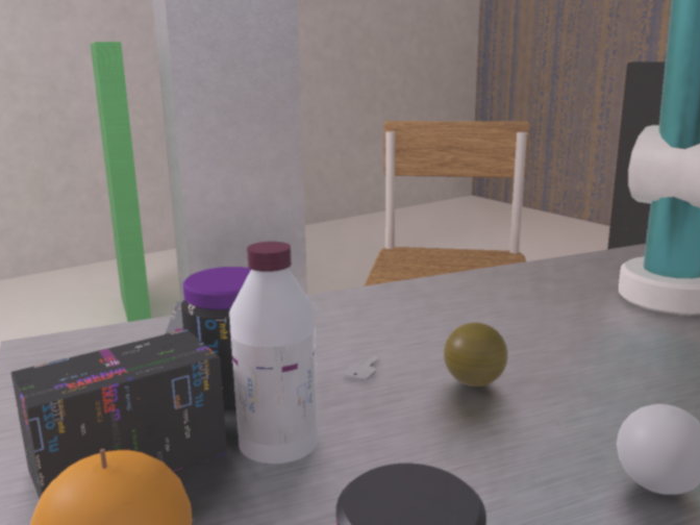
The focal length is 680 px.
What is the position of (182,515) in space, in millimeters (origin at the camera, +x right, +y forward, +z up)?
(-88, 355, -133)

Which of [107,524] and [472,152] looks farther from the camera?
[472,152]

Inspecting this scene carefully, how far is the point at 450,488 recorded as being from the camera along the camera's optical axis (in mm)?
397

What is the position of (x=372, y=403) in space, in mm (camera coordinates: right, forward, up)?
(19, 562, -117)

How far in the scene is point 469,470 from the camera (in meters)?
0.472

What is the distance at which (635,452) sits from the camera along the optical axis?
0.430 m

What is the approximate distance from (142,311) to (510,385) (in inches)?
91.89

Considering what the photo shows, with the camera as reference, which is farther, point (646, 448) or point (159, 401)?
point (159, 401)

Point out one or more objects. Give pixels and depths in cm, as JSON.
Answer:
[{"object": "box", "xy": [123, 405], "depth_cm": 43.9}, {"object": "bottle", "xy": [274, 359], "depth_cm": 45.8}, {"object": "ball", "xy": [665, 449], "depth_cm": 42.0}]

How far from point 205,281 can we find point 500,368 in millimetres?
254

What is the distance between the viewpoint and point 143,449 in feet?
1.492

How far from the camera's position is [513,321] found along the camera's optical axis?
2.385 feet

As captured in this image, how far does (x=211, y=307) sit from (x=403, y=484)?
0.211m

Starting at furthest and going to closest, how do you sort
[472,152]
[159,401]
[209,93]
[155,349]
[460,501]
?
[209,93], [472,152], [155,349], [159,401], [460,501]

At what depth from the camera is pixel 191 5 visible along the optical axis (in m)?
2.332

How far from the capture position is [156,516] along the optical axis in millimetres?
339

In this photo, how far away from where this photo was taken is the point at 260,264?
0.453 m

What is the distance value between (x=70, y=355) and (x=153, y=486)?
356 mm
